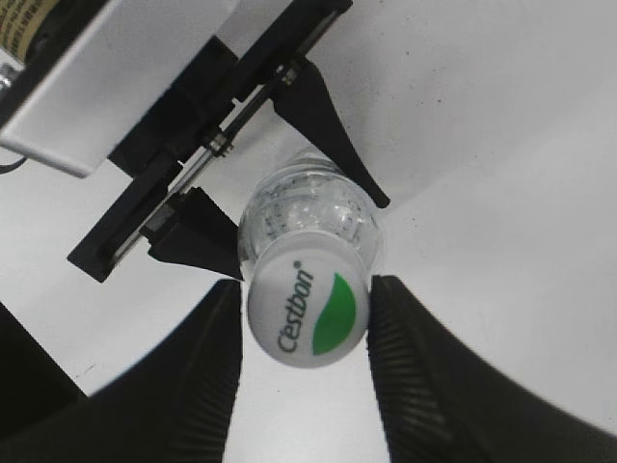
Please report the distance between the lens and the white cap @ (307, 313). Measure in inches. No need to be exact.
4 inches
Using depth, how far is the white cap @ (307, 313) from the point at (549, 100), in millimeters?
225 millimeters
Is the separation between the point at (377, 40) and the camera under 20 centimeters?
No
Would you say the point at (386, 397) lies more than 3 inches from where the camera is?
Yes
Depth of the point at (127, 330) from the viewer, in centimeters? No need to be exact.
31 centimeters
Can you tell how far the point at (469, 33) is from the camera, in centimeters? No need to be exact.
26 centimeters
